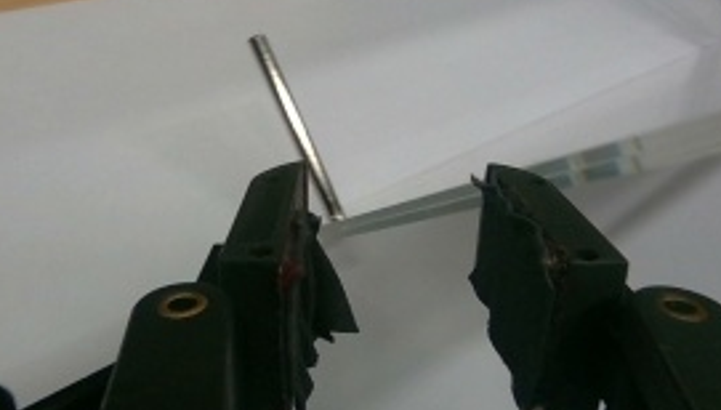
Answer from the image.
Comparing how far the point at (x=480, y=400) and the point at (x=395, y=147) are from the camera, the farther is the point at (x=395, y=147).
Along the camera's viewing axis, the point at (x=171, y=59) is 25.2 centimeters out.
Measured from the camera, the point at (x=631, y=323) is 7.0 centimeters away.
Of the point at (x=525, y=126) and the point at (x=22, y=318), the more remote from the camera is the point at (x=525, y=126).
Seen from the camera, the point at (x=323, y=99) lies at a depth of 25.4 centimeters.
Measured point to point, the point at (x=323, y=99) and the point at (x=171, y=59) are 6.9 centimeters apart.
